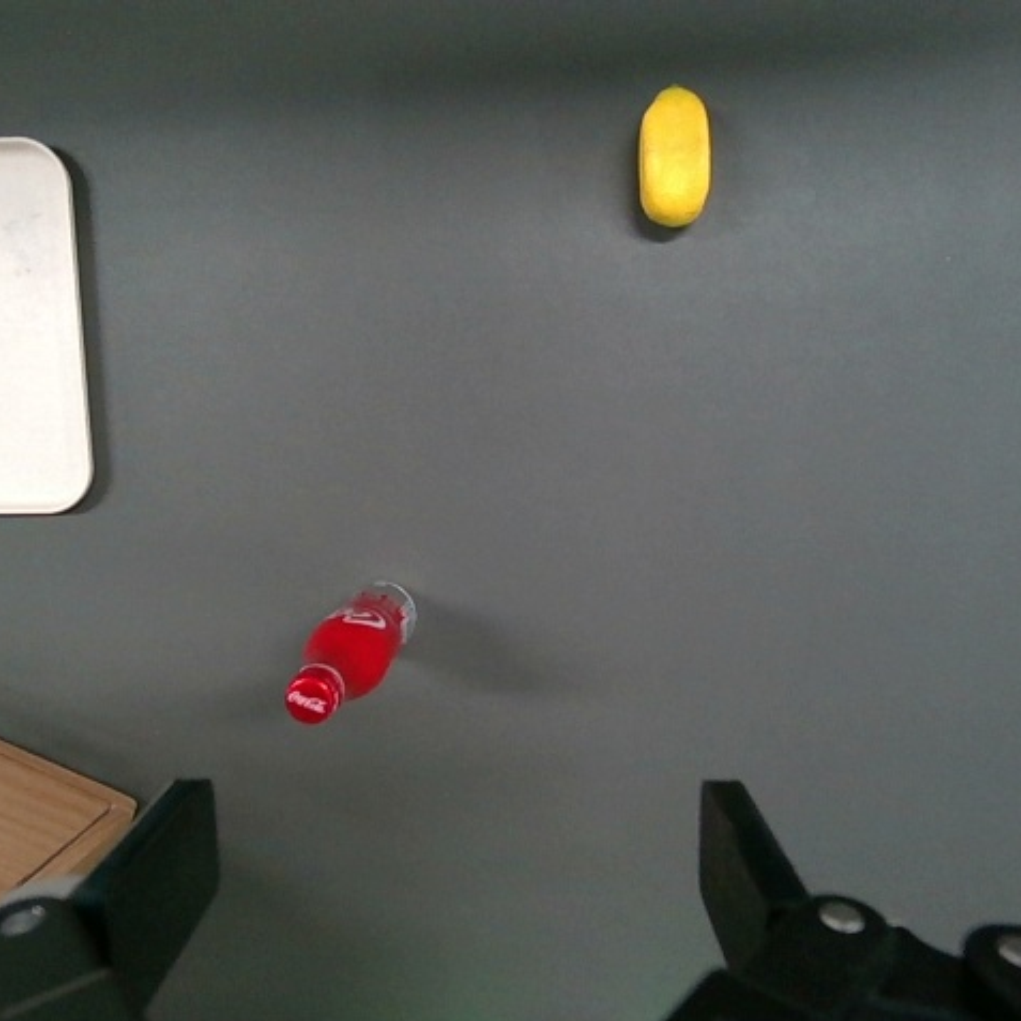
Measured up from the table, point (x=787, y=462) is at zero centimetres.
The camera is sixty-one centimetres above the table.
